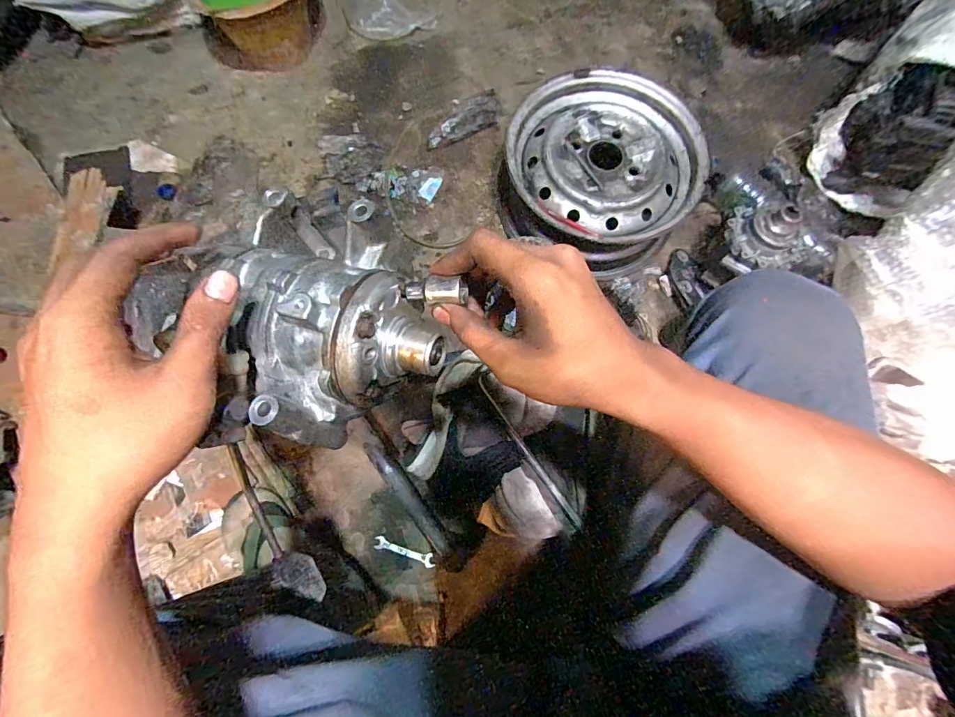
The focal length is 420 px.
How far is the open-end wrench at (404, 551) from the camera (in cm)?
70.4
